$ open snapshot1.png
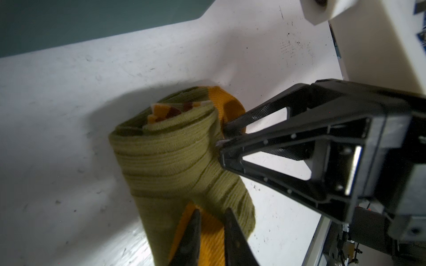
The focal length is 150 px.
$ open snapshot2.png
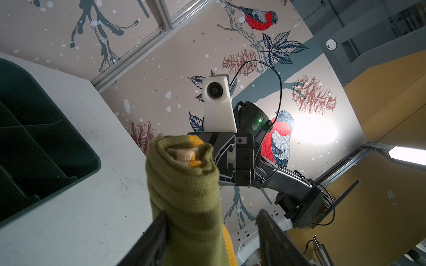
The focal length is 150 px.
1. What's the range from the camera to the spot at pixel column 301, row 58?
70.8cm
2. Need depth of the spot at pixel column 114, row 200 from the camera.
38.8cm
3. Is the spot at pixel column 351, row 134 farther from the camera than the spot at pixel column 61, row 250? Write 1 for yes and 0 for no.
1
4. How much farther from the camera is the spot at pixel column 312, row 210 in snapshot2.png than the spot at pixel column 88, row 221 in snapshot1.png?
30.1cm
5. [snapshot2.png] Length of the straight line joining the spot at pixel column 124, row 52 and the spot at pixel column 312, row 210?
87.1cm
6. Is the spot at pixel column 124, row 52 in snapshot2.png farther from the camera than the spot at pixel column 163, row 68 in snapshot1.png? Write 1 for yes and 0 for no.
1
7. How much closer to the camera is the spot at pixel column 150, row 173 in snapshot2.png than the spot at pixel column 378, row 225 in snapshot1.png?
17.5cm
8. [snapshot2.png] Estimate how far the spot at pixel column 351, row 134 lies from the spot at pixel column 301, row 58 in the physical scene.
44.1cm
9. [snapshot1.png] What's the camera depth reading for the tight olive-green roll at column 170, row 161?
9.1cm
